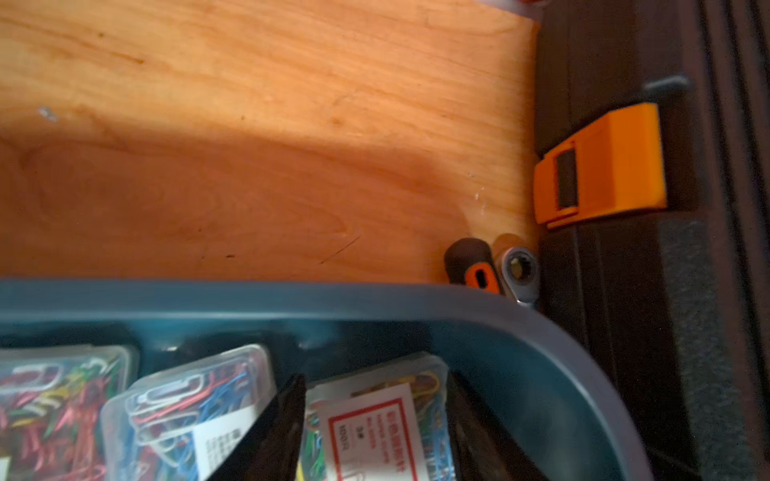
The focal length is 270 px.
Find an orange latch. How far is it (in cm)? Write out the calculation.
Position in the image: (600, 167)
Edge pixels: (589, 124), (605, 216)
Size in pixels = sqrt((605 - 589)^2 + (216 - 124)^2) = 93 px
Real size: about 3.6 cm
Depth = focal length * real size / size in pixels = 270 * 3.6 / 93 = 10.5 cm
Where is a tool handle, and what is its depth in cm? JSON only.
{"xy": [470, 263], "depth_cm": 12.6}
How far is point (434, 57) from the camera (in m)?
0.16
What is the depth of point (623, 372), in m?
0.09
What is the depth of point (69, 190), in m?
0.12
